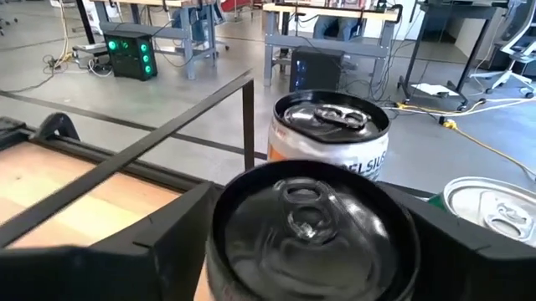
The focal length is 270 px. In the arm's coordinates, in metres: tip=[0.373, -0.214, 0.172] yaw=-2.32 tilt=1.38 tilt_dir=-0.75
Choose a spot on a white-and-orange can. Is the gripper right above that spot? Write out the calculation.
White-and-orange can: pixel (330, 137)
Spot straight below the gripper: (295, 197)
Offset right in the picture: about 0.015 m
Offset up in the picture: about 0.019 m
Picture right, in the arm's axes = (cos(yaw), sin(yaw)) = (cos(-2.32), sin(-2.32)) = (-0.681, -0.732)
Picture up, in the arm's axes = (-sin(yaw), cos(yaw)) = (0.732, -0.681)
Move = offset right * picture right + offset up * picture up = 0.015 * (-0.681, -0.732) + 0.019 * (0.732, -0.681) = (0.004, -0.024) m
Goal = tip + move = (0.373, -0.214) + (0.004, -0.024) = (0.377, -0.238) m
Distance to move = sqrt(0.004^2 + (-0.024)^2) = 0.024 m
Lined up (within 0.02 m)? 0.024 >= 0.02, so no
